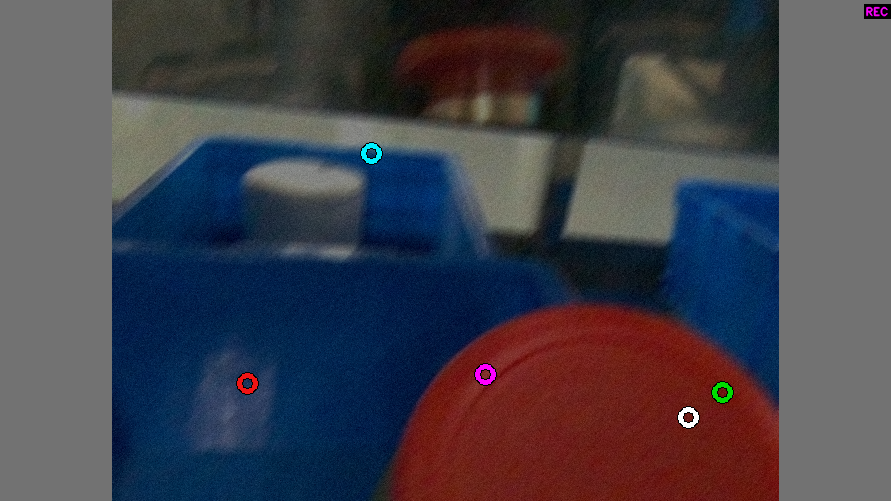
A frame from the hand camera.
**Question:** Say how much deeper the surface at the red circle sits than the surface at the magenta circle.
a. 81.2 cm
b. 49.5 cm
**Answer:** b.

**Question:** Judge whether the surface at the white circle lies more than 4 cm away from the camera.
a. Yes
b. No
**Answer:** a.

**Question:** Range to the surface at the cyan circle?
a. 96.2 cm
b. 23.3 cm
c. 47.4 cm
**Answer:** a.

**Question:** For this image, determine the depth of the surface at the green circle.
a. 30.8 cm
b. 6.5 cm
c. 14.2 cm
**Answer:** b.

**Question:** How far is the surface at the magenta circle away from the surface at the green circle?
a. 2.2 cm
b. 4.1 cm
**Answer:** a.

